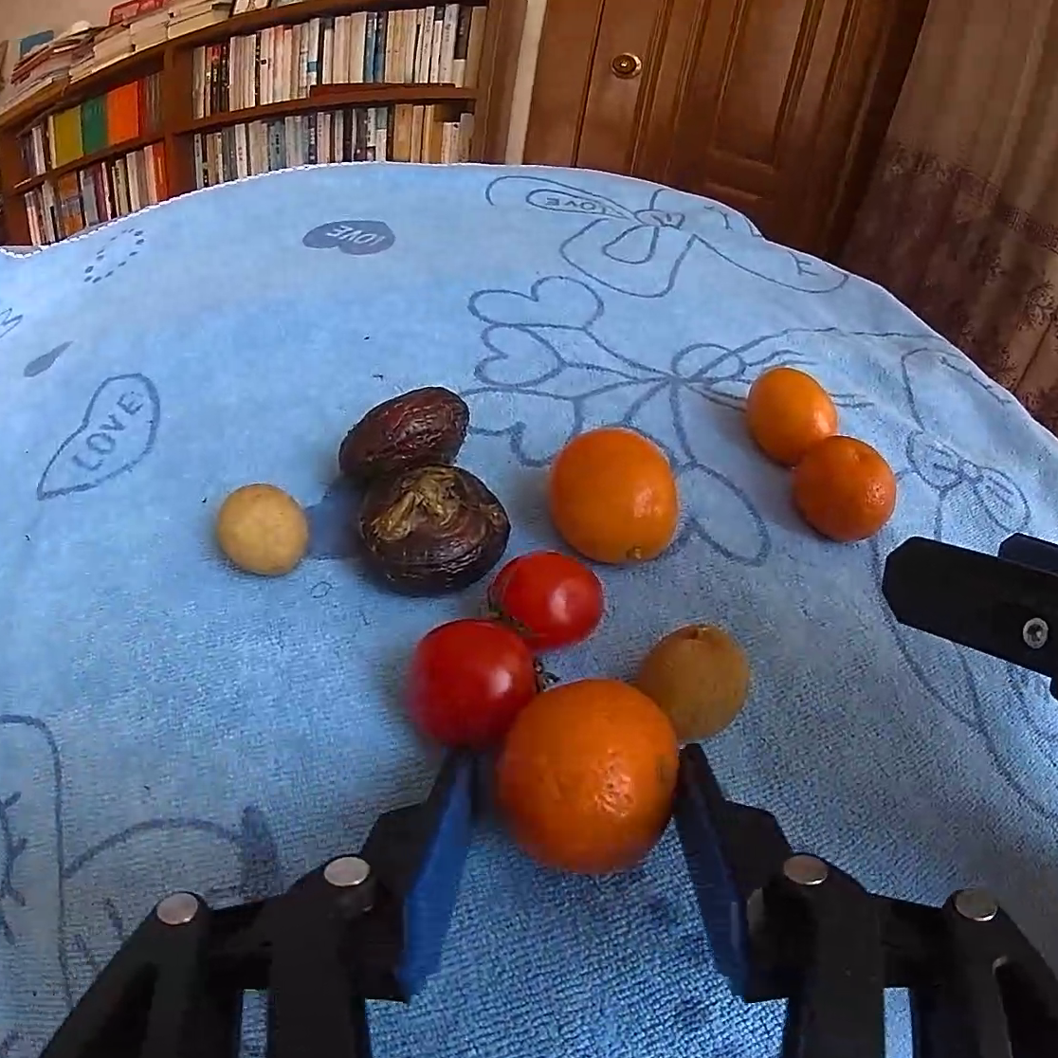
<question>If the small tan fruit @ column 696, row 672 gets towed away from the middle of the image, which side goes first, right or left?</question>
<answer>right</answer>
<question>Which side edge of the image, left or right, would the blue towel @ column 121, row 720 reach first if pushed sideways along the shortest route out?</question>
<answer>left</answer>
